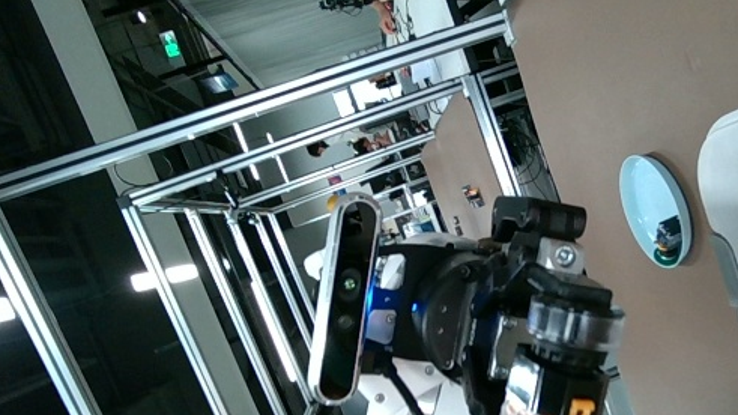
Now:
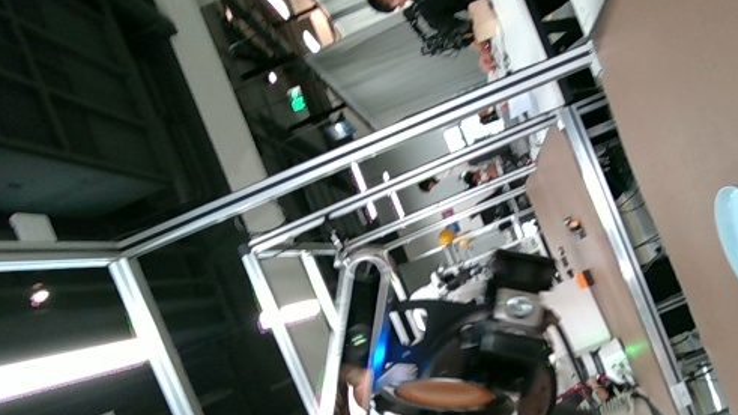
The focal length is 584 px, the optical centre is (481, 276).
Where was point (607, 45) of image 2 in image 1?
[523, 16]
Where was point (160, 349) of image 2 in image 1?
[31, 306]
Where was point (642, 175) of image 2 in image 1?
[549, 145]
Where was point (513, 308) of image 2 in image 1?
moved
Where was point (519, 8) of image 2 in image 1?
out of view
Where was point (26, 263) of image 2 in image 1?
out of view
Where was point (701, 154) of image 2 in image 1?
[608, 125]
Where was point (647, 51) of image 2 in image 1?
[562, 25]
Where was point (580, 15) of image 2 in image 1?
out of view
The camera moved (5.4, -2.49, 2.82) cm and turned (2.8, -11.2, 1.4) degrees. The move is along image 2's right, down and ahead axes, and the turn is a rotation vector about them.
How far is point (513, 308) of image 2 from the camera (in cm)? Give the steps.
Same point in image 1: it moved, so can't triangulate
Depth by eye ≈ 28.3 cm
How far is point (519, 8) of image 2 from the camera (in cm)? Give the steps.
Same point in image 1: out of view, so can't triangulate
Depth by eye ≈ 213.1 cm
